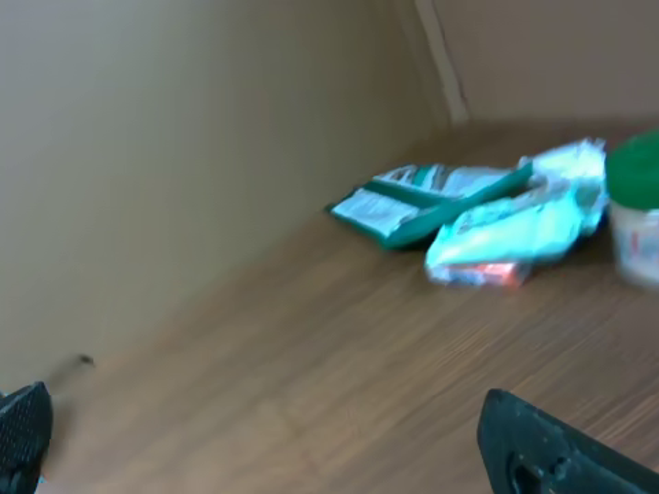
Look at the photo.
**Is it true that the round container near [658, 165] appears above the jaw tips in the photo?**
yes

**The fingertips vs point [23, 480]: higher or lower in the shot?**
higher

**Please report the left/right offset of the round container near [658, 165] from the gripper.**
right: 23.9cm

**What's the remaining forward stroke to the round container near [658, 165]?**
approximately 19.5cm

